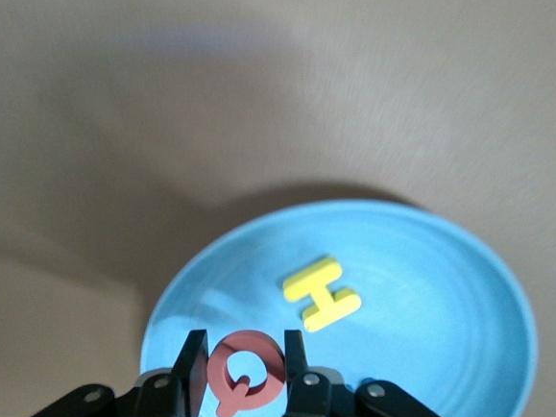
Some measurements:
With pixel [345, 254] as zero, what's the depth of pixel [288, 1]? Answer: approx. -30 mm
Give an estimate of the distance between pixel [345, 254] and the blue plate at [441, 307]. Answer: approx. 61 mm
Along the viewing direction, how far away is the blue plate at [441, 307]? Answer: approx. 195 mm
